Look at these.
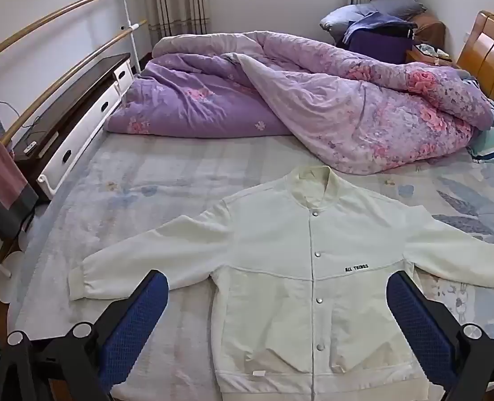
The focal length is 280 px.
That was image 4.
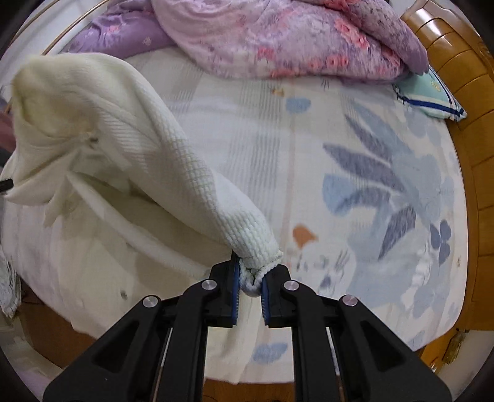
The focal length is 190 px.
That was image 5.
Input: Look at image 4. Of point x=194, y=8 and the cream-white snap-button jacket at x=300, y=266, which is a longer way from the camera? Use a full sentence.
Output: Looking at point x=194, y=8 and the cream-white snap-button jacket at x=300, y=266, the one further back is point x=194, y=8.
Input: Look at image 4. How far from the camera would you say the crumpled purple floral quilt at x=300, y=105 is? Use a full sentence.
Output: The camera is separated from the crumpled purple floral quilt at x=300, y=105 by 88.4 cm.
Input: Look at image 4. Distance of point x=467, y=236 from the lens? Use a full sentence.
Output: The range from the camera to point x=467, y=236 is 61.3 cm.
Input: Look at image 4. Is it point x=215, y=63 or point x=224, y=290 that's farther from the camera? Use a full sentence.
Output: In terms of distance to the camera, between point x=215, y=63 and point x=224, y=290 the larger belongs to point x=215, y=63.
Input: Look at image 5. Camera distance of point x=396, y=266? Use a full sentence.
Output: From where the picture was taken, point x=396, y=266 is about 31.8 cm away.
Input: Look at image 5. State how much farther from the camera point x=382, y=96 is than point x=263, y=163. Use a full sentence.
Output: Behind point x=263, y=163, at a greater camera distance, sits point x=382, y=96, by 7.6 cm.
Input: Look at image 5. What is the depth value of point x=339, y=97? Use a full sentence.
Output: Measured from the camera, point x=339, y=97 is 41.2 cm away.
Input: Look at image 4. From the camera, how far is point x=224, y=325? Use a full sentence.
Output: The camera is separated from point x=224, y=325 by 54.8 cm.
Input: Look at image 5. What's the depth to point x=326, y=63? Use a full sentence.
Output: Relative to the camera, point x=326, y=63 sits at a depth of 35.3 cm.
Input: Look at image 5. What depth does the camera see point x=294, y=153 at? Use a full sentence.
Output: The camera sees point x=294, y=153 at a depth of 36.2 cm.
